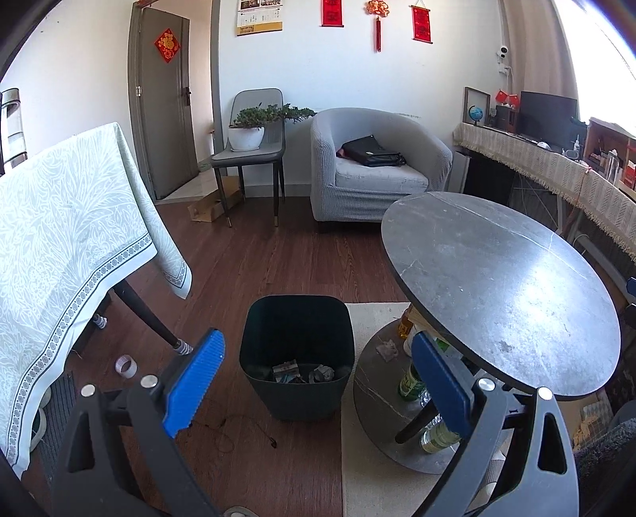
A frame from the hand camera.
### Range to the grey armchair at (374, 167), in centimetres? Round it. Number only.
119

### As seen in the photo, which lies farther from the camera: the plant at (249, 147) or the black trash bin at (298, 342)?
plant

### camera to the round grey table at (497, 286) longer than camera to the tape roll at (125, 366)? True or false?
false

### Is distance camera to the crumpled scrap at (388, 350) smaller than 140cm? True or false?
true

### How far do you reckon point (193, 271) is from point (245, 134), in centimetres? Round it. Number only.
79

